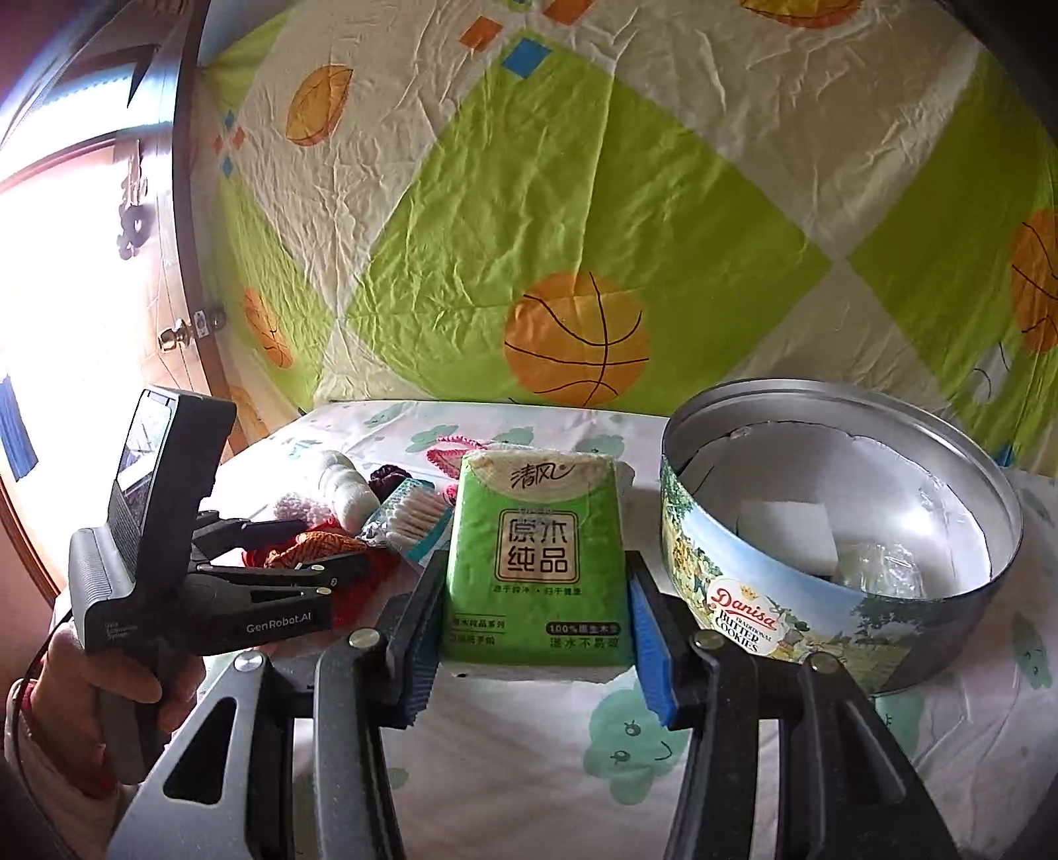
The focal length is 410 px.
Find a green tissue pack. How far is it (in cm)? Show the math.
Location: (537, 562)
Edges: (449, 561), (624, 566)
Span in pixels = sqrt((624 - 449)**2 + (566 - 561)**2) = 175 px
Actual span ~ 4.7 cm
Depth = focal length * actual span / span in pixels = 410 * 4.7 / 175 = 11.0 cm
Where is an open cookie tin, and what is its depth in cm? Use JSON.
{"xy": [827, 615], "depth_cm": 11.9}
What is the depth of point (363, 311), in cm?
45.8
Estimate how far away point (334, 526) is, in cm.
25.4
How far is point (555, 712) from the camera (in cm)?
15.8
